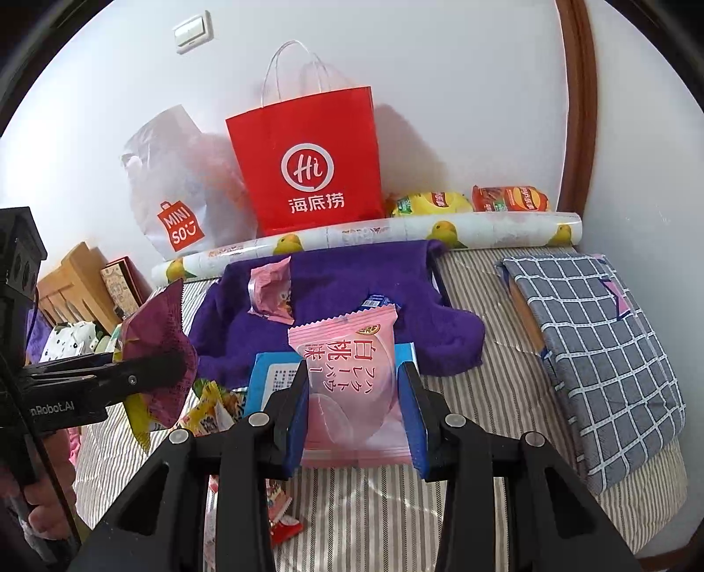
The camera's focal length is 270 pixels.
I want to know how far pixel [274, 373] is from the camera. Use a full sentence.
Along the camera's viewing axis, pixel [274, 373] is 238mm out.
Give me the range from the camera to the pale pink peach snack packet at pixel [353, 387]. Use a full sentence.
The distance from the camera to the pale pink peach snack packet at pixel [353, 387] comes out to 109mm.
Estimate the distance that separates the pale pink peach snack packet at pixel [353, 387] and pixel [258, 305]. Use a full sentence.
The distance separating the pale pink peach snack packet at pixel [353, 387] and pixel [258, 305] is roughly 269mm.
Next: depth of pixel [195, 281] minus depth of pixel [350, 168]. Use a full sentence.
Behind pixel [350, 168], at a greater camera distance, sits pixel [195, 281], by 85mm.
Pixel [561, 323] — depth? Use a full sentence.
Pixel [561, 323] has a depth from the camera of 255mm.
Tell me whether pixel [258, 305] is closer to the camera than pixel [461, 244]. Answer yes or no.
Yes
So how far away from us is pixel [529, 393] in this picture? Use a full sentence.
The range from the camera to pixel [529, 393] is 241mm.
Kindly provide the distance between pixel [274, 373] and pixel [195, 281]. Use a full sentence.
Pixel [274, 373] and pixel [195, 281] sit about 355mm from each other.
